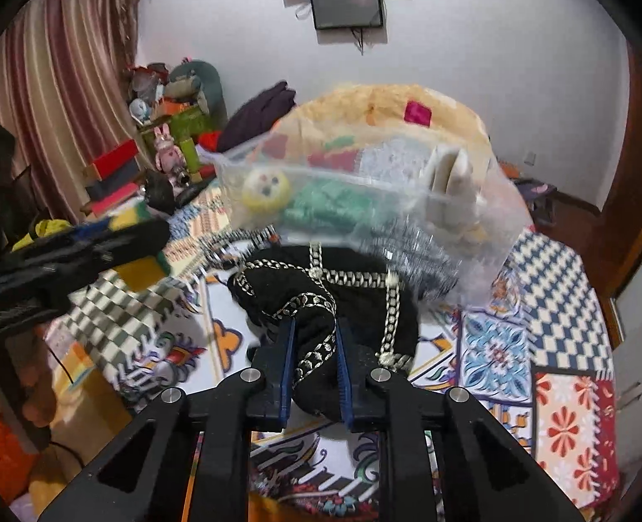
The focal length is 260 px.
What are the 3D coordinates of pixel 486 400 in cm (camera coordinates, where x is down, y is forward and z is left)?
(8.4, 11.7, -10.2)

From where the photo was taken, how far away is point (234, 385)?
6.8 cm

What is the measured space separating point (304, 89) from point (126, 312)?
1.676 metres

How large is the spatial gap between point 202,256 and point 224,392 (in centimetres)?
18.4

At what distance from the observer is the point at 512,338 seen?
149 millimetres

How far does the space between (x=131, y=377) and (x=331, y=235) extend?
18.9 cm

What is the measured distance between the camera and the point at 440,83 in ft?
3.704

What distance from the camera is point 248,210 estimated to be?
22.9 centimetres

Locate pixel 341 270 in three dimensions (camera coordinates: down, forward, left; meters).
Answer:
(0.005, 0.146, -0.012)

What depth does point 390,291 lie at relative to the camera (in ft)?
0.455

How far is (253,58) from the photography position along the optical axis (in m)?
1.272

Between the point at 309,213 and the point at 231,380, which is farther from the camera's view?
the point at 309,213

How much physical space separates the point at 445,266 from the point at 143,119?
6.675ft

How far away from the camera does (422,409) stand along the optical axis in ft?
0.212

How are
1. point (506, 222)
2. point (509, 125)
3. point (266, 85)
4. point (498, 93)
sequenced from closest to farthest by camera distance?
point (506, 222), point (498, 93), point (509, 125), point (266, 85)

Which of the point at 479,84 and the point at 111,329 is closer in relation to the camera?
the point at 111,329

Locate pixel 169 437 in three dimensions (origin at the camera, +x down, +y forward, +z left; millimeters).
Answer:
(45, 46, 38)

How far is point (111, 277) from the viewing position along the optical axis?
0.204m

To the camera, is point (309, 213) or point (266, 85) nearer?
point (309, 213)

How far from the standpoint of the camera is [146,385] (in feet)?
0.407

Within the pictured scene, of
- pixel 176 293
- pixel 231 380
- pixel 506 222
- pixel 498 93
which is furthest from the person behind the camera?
pixel 498 93

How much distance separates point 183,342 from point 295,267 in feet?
0.319

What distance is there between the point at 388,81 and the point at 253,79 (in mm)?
883
